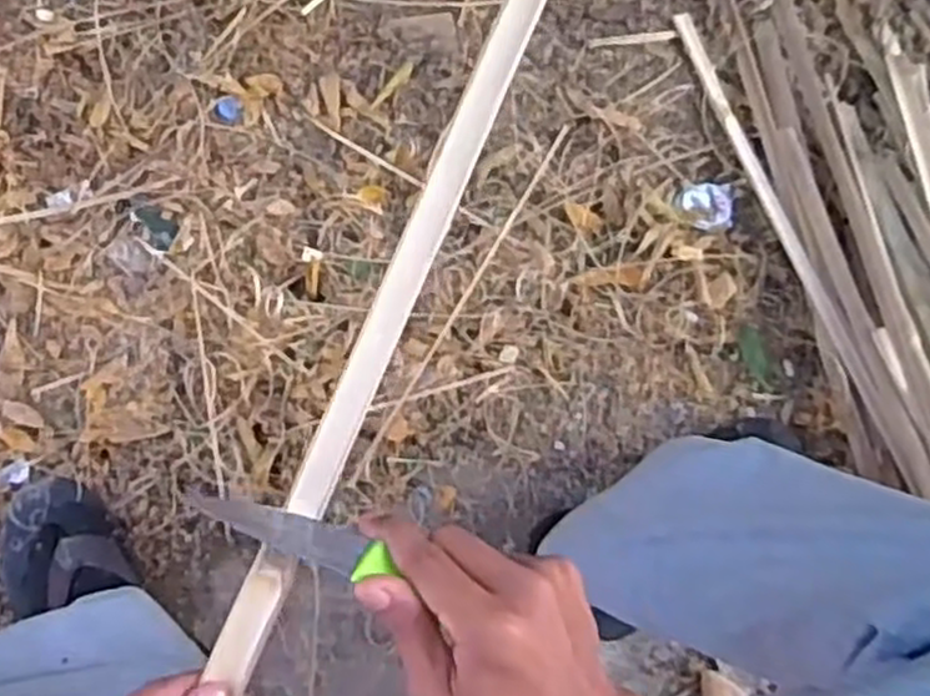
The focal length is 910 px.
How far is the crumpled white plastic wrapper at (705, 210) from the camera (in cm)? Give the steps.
Opposite edges: (675, 206), (734, 206)
Actual size: about 5.8 cm
Size in the image = 734 - 675 = 59 px
Distance = focal length * actual size / size in the image = 910 * 5.8 / 59 = 89.5 cm
